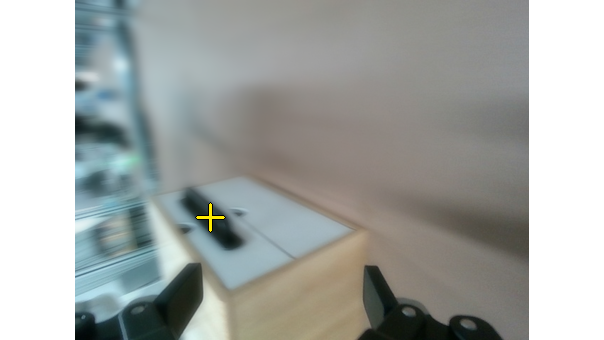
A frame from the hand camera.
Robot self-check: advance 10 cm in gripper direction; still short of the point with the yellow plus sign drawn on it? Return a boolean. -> True
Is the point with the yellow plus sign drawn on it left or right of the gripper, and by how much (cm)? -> Left 11.3 cm.
